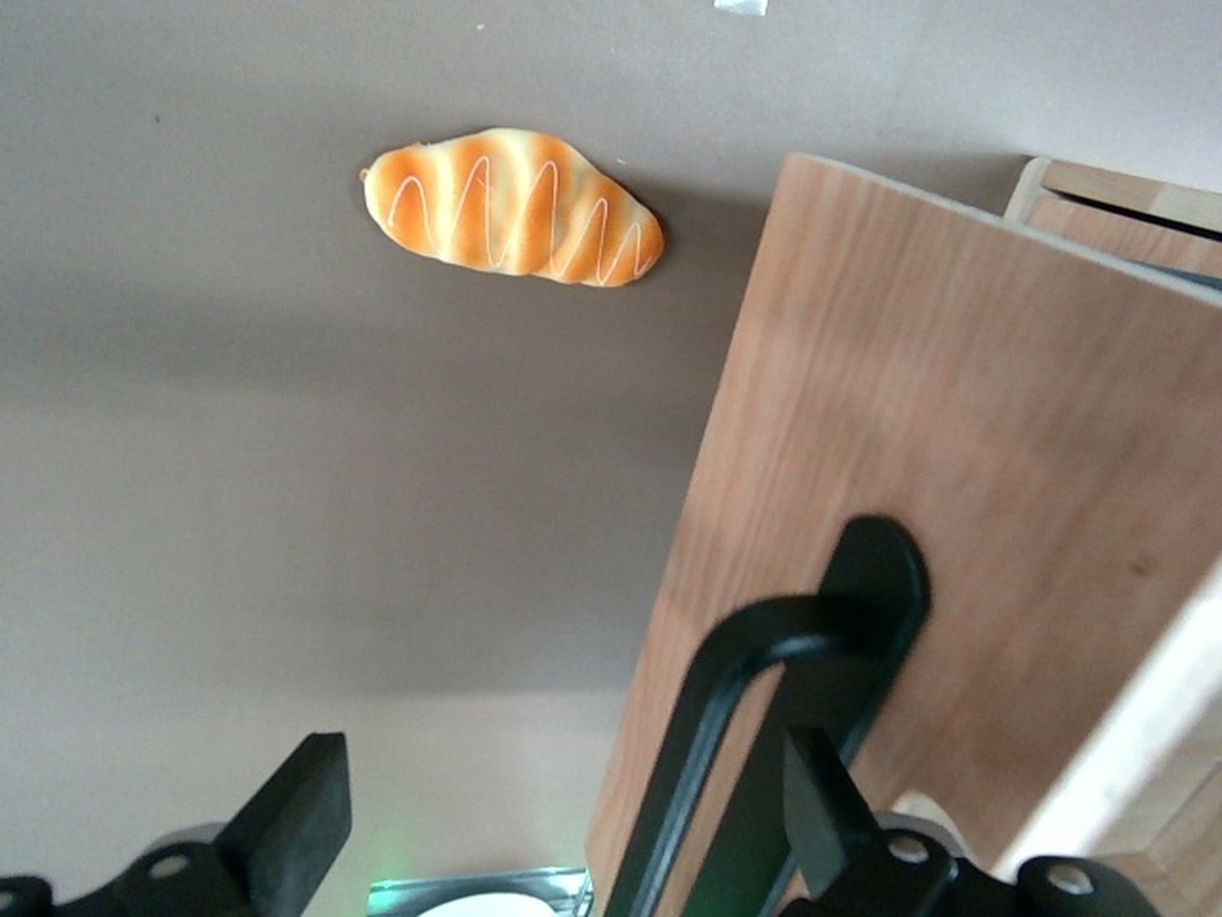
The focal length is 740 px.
Question: For my depth test, please say which of the handle and the orange striped bread roll is the farther object.
Answer: It's the orange striped bread roll.

Question: How long is the orange striped bread roll, as best you can tell?
Answer: About 13.3 centimetres.

